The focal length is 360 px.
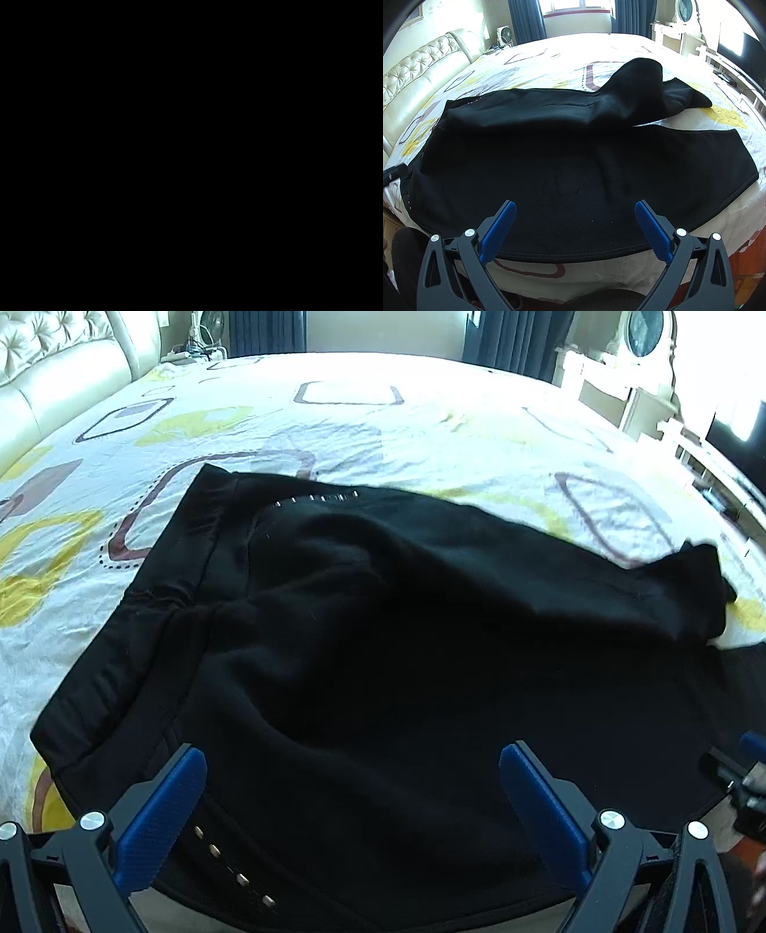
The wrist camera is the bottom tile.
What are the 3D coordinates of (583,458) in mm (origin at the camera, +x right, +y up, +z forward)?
(432, 350, 617)

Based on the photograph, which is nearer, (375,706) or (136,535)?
(375,706)

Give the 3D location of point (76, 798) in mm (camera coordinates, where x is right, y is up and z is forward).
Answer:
(-185, -106, 136)

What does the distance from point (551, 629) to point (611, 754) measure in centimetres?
10.6

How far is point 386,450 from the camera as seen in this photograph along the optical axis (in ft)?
1.586

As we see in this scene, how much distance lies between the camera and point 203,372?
1021 millimetres

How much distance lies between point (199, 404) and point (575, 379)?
298.4 cm

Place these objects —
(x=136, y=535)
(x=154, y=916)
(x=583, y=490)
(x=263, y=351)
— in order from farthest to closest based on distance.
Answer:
1. (x=263, y=351)
2. (x=583, y=490)
3. (x=136, y=535)
4. (x=154, y=916)

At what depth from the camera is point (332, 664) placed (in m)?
0.215

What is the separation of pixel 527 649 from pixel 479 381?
120.0 cm

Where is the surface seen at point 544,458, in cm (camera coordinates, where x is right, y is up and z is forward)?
(30.2, 30.1, 56.1)

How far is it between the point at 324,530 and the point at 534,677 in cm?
18.7

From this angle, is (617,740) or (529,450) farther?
(529,450)

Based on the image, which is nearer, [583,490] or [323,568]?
[323,568]

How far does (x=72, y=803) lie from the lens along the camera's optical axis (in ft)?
0.437

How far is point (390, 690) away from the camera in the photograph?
215mm

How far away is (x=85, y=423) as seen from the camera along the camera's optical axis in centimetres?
68.7

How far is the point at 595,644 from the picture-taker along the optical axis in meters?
0.263

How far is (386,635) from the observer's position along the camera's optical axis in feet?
0.769

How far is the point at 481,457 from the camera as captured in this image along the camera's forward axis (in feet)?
1.679

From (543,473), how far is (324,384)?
2.012ft

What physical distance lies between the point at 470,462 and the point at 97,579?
51.1 centimetres

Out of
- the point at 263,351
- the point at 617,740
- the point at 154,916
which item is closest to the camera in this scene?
the point at 154,916
